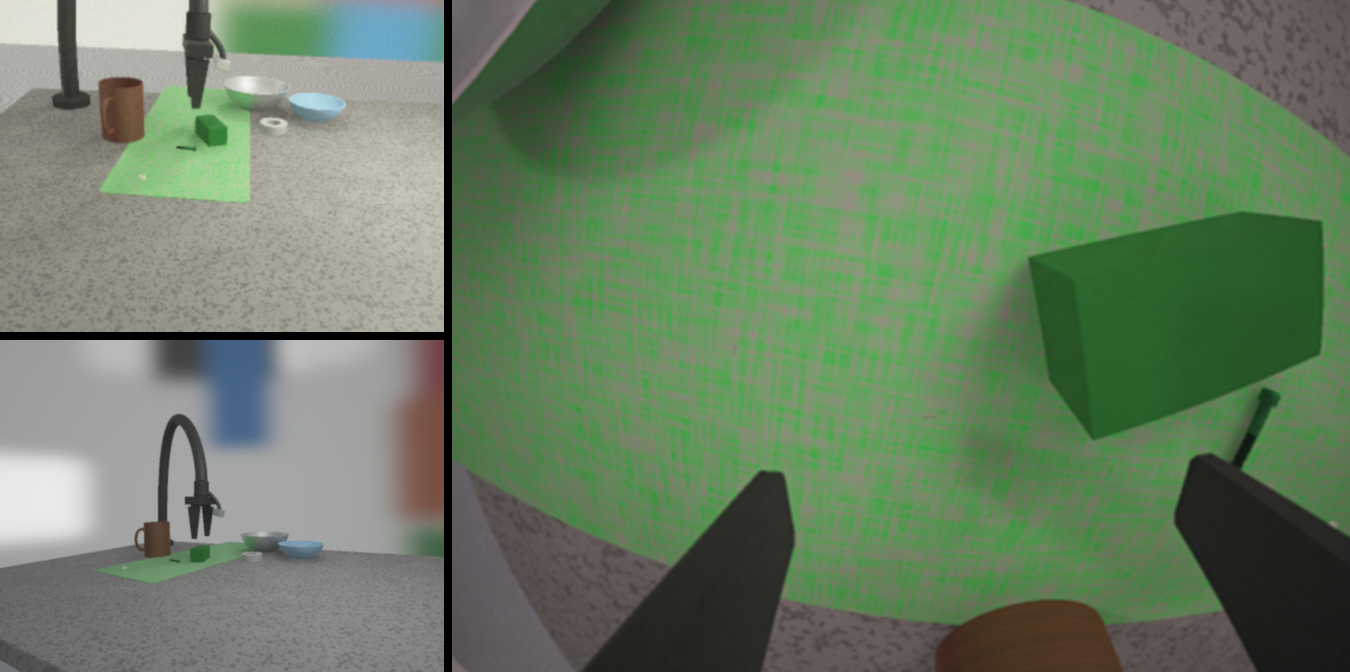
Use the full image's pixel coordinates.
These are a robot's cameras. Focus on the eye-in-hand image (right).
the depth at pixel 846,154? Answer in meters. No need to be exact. 0.12 meters or so.
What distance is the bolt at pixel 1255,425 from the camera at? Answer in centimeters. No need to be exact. Around 13 centimeters.
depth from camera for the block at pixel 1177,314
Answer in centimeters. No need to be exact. Its depth is about 9 centimeters.
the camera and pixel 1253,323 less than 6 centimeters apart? no
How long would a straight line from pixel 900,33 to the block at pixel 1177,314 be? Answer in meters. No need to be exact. That's roughly 0.11 meters.
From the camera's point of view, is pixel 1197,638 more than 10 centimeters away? yes
